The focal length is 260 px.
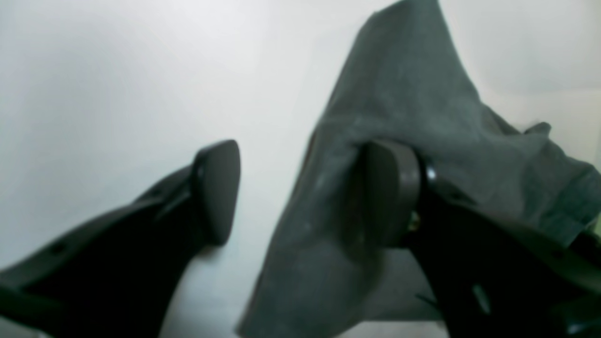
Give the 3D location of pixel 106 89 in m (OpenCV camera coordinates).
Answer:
(-0.075, -0.031, 0.095)

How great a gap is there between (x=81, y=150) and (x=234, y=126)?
0.058 meters

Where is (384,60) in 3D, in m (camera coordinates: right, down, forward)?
(0.036, -0.050, 0.115)

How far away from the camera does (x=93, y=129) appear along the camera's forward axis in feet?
0.313

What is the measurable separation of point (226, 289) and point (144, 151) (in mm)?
76

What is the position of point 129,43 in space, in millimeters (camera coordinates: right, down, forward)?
(-67, -49, 96)

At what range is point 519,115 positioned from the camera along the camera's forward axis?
0.235 m

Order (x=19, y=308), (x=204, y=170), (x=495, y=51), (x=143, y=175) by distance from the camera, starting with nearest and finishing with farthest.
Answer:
1. (x=19, y=308)
2. (x=204, y=170)
3. (x=143, y=175)
4. (x=495, y=51)

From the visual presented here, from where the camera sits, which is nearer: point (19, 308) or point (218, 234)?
point (19, 308)

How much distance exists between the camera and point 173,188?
0.248ft

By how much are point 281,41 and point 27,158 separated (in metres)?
0.109

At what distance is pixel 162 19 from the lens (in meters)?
0.100

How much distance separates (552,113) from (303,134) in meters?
0.291

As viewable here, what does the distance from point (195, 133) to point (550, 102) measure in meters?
0.334

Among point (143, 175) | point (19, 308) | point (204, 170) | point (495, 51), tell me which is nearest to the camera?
point (19, 308)

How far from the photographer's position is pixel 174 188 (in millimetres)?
75

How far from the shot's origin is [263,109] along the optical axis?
12.2 centimetres

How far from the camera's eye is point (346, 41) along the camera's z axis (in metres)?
0.134

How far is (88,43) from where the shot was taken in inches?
3.60

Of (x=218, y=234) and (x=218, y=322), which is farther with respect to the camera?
(x=218, y=322)

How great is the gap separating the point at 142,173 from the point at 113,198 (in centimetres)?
1.4

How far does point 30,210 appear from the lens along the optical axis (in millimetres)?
90
